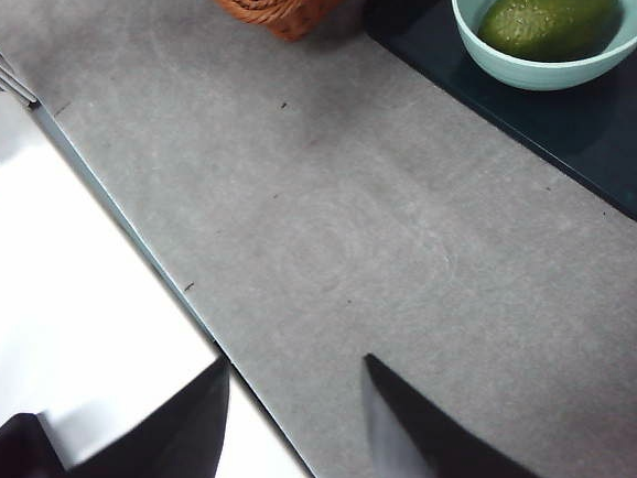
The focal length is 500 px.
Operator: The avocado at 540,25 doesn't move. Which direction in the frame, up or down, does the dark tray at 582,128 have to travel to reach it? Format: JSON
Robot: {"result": "up"}
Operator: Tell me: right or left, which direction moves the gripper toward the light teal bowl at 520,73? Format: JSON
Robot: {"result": "right"}
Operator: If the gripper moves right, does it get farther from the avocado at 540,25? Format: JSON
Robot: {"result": false}
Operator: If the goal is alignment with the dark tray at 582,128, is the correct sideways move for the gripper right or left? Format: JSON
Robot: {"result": "right"}
